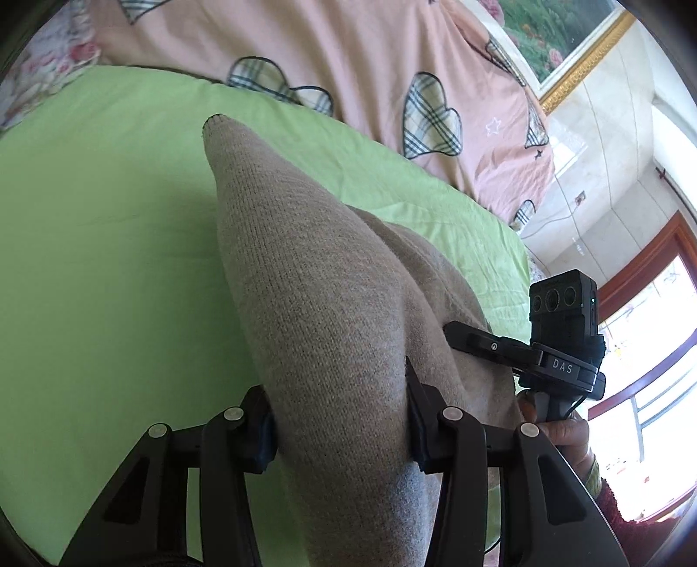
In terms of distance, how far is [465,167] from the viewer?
52.5 centimetres

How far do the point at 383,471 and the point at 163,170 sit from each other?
0.273 m

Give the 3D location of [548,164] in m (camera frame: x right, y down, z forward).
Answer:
(0.700, -0.438, 0.639)

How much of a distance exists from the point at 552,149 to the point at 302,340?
1026 millimetres

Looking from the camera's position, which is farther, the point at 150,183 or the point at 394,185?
the point at 394,185

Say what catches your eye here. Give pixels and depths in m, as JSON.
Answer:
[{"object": "bunched beige knit", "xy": [314, 305], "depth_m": 0.088}]

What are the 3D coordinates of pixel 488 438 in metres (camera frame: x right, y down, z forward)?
(0.047, 0.047, 0.069)

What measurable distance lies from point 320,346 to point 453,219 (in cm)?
54.0

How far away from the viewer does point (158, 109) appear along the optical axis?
20.2 cm

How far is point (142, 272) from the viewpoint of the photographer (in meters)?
0.146

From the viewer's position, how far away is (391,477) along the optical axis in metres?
0.071

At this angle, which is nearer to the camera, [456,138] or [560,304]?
[560,304]

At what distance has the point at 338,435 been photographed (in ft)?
0.241

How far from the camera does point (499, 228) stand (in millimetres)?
707

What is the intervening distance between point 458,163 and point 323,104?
1.066ft

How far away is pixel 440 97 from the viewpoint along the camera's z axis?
36.9cm

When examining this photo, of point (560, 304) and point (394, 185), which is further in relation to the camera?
point (394, 185)

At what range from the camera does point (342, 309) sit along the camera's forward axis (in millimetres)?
90
